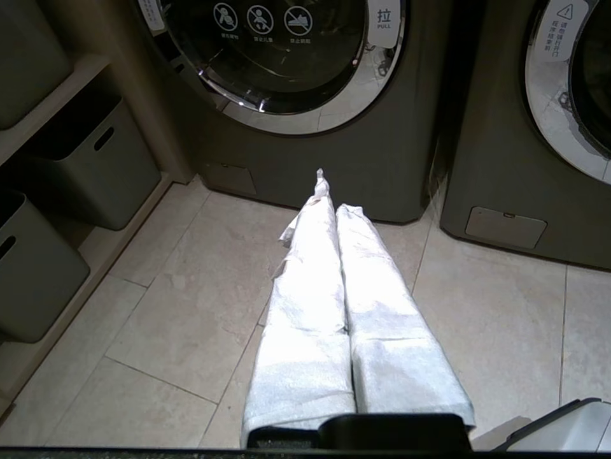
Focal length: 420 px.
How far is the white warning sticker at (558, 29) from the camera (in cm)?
61.4
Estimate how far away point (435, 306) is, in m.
1.005
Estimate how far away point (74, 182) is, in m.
1.099
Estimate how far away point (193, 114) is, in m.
1.066
